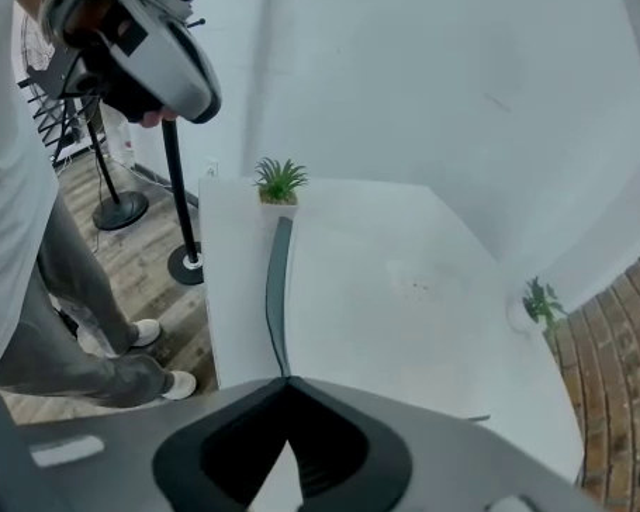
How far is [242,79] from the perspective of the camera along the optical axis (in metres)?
0.700

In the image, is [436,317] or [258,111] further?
[258,111]

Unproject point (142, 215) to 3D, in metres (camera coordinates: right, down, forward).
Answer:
(-1.188, -0.298, 1.147)

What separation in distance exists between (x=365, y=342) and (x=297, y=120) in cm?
80.0

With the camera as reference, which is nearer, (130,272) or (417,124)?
(417,124)

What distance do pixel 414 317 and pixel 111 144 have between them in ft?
8.964

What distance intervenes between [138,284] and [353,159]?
116.4 cm

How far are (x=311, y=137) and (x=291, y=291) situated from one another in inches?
27.88

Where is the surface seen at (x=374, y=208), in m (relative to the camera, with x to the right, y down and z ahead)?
(0.106, -0.091, 0.409)

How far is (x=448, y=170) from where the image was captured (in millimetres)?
617

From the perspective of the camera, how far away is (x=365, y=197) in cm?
42.8

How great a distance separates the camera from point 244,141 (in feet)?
2.867

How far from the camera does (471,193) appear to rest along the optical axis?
61.5 centimetres

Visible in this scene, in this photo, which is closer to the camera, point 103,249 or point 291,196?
point 291,196

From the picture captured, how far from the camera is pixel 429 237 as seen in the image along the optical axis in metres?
0.407

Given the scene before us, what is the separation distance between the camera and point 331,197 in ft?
1.279

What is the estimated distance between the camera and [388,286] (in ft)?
0.872

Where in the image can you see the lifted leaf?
(401,291)
